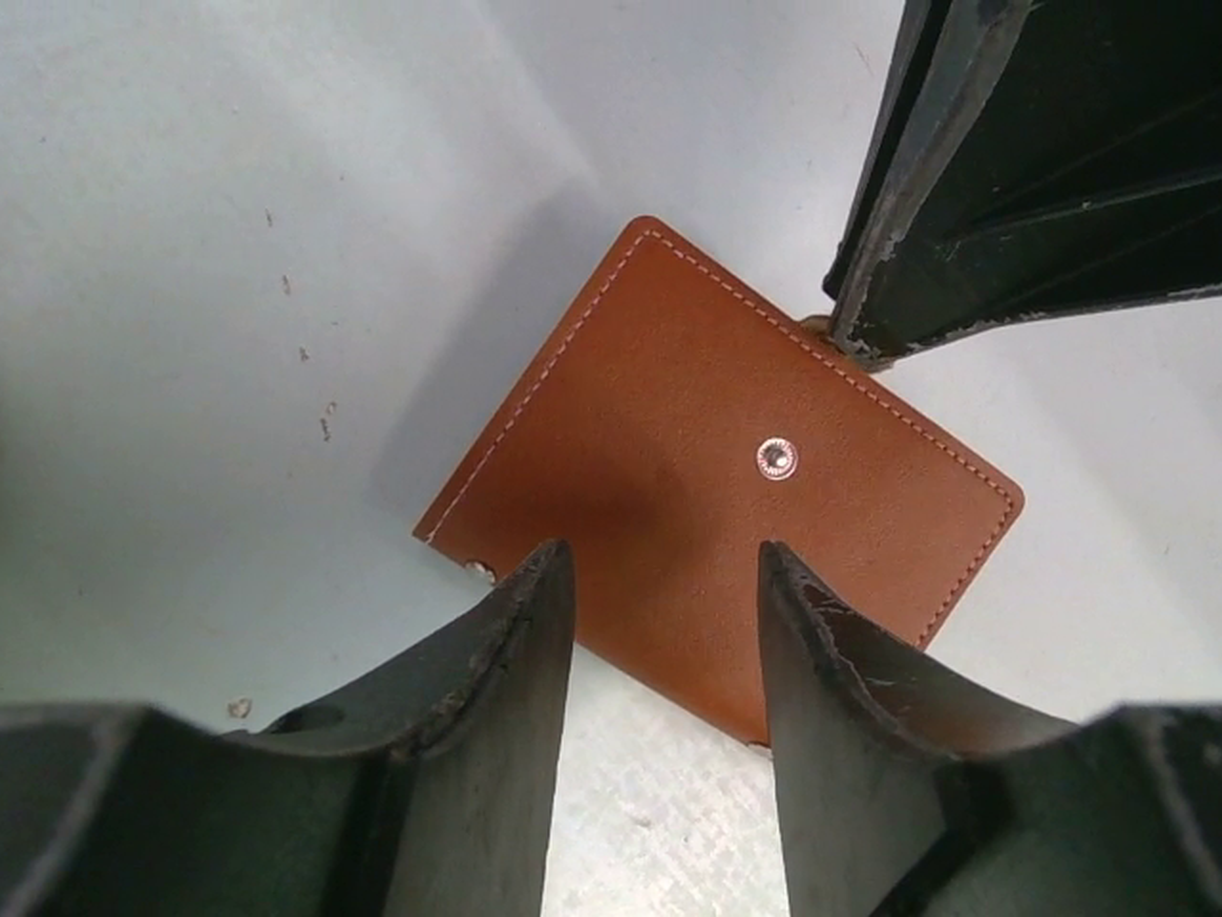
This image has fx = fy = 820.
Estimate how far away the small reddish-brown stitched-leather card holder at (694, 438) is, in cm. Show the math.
Actual size: about 10.2 cm
Edge pixels: (527, 371), (920, 645)
Size in pixels = sqrt((920 - 527)^2 + (645 - 371)^2) = 479 px
Distance = focal length * actual size / size in pixels = 820 * 10.2 / 479 = 17.5 cm
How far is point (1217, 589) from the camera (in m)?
0.253
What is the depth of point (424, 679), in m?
0.085
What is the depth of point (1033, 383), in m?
0.239
